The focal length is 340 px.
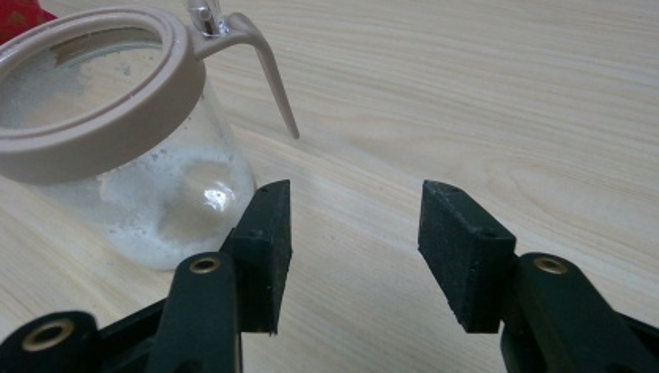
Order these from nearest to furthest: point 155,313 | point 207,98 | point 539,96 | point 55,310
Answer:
point 155,313
point 207,98
point 55,310
point 539,96

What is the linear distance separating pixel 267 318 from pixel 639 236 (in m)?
0.176

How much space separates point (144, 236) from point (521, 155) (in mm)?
192

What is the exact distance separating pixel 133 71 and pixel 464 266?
0.147 meters

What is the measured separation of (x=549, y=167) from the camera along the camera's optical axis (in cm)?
18.3

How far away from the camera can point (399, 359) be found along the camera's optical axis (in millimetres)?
137

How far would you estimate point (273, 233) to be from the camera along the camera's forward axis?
75 mm

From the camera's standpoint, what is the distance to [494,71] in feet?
0.762

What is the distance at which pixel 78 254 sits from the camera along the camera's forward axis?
7.04 inches

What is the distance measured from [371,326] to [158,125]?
0.371ft

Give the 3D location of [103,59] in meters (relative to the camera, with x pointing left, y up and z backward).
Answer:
(0.097, 0.055, -0.146)

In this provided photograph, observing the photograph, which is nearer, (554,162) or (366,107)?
(554,162)

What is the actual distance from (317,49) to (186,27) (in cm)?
15.6

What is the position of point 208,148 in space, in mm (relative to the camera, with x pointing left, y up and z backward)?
(48, 15, -136)

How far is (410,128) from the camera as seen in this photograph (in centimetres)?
20.9

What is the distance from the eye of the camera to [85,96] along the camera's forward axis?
0.140m

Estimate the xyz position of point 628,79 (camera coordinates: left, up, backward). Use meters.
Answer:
(-0.189, 0.068, -0.216)

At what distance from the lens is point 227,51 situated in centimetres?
27.7

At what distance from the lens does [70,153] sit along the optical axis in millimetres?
95

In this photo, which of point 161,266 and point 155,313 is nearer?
point 155,313

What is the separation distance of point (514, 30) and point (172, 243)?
0.902 ft

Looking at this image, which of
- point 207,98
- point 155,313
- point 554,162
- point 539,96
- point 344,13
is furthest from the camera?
point 344,13

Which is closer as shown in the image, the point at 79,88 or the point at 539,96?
the point at 79,88
